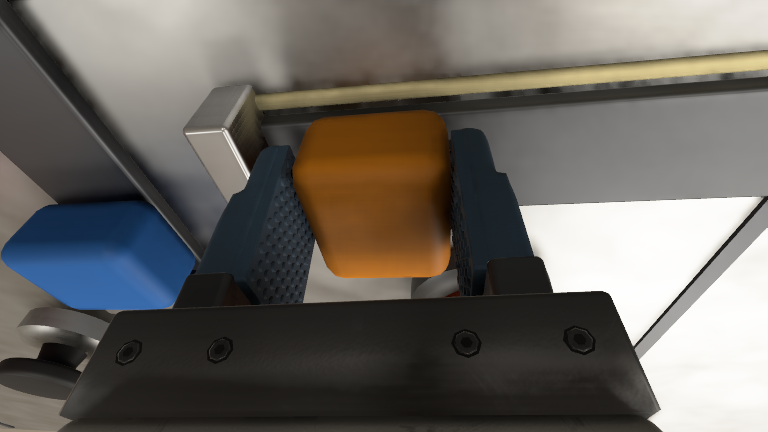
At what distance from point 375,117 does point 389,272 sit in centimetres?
5.7

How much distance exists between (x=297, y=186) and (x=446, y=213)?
0.048 metres

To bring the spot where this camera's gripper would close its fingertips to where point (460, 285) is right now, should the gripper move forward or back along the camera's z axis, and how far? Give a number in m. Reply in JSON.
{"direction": "back", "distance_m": 0.018}

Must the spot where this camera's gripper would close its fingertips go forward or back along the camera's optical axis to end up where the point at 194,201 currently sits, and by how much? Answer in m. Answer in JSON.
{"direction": "forward", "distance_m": 0.051}

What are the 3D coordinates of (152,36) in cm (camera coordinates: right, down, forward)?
(-7.7, -6.0, 12.3)

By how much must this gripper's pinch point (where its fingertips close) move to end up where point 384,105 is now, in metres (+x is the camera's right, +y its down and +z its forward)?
(0.003, -0.028, 0.005)

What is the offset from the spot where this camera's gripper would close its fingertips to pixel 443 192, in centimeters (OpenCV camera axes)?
(2.1, 0.5, -2.0)

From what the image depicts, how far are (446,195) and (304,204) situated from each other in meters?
0.045

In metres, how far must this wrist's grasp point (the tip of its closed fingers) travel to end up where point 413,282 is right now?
0.099

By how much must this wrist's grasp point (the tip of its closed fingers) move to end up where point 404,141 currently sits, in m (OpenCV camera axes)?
(0.009, -0.010, -0.020)

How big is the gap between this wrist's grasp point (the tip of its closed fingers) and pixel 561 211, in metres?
0.094

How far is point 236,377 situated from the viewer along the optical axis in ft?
0.203

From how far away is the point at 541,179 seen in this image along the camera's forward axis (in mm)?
147

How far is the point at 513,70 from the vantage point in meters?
0.123

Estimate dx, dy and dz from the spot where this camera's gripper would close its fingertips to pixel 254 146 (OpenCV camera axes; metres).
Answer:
(-0.044, -0.012, 0.001)

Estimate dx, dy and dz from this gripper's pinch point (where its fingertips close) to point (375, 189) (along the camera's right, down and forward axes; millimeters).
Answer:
(0, 5, -22)

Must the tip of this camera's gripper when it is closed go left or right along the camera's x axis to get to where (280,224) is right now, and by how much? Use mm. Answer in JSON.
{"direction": "left", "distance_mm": 27}

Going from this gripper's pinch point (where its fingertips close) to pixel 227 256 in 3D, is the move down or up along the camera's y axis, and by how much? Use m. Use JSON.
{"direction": "down", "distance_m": 0.022}

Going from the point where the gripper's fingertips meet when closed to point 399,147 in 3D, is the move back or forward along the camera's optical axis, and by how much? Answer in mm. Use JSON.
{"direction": "back", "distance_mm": 22}

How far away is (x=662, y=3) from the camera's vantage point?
0.348ft
